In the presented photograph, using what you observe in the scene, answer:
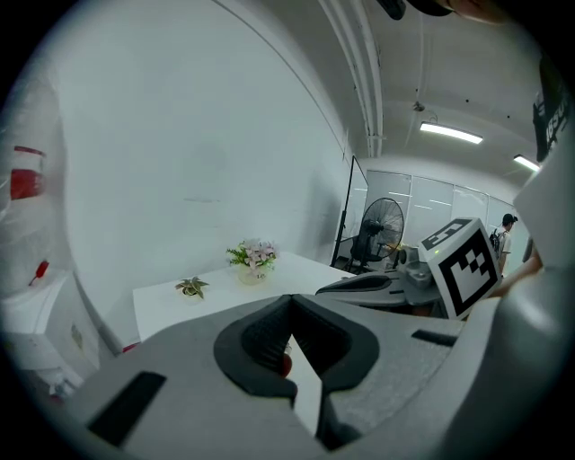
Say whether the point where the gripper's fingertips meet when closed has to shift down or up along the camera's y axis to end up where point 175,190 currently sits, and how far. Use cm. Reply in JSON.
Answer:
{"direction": "up", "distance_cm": 19.9}

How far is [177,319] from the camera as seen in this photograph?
0.264 metres

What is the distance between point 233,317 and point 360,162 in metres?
3.875

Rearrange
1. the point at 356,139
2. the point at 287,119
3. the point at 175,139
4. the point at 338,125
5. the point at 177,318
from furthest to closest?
the point at 356,139, the point at 338,125, the point at 287,119, the point at 175,139, the point at 177,318

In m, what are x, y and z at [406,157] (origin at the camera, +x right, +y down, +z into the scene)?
(2.793, -1.720, 2.406)

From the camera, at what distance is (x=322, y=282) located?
63.3 centimetres

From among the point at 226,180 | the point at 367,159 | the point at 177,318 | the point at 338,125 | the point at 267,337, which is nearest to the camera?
the point at 267,337

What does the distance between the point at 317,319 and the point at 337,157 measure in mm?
2178

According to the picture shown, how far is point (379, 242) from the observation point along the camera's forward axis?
255.2 centimetres

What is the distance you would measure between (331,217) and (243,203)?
1.662m

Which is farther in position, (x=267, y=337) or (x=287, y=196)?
(x=287, y=196)

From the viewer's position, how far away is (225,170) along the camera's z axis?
56.8 cm

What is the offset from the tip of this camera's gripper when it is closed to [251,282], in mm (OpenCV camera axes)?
(-161, 160, 403)

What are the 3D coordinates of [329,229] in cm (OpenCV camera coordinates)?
(62.7, -0.1, 207.9)

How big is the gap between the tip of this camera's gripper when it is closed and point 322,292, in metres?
0.062

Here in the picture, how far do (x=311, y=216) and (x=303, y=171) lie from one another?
501 mm

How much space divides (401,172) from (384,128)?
118.8 centimetres

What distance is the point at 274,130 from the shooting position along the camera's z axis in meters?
0.747

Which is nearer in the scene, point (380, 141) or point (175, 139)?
point (175, 139)

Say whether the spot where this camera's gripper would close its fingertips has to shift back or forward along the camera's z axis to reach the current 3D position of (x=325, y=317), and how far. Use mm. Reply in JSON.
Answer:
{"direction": "back", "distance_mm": 39}

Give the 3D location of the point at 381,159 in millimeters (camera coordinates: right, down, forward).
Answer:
(2252, -1722, 2731)

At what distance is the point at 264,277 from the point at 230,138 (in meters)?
0.657

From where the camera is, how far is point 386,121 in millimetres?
2217

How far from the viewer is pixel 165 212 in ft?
1.301

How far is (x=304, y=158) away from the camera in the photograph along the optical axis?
1.090 m

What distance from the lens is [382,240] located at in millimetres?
2550

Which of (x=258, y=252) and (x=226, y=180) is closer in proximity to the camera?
(x=258, y=252)
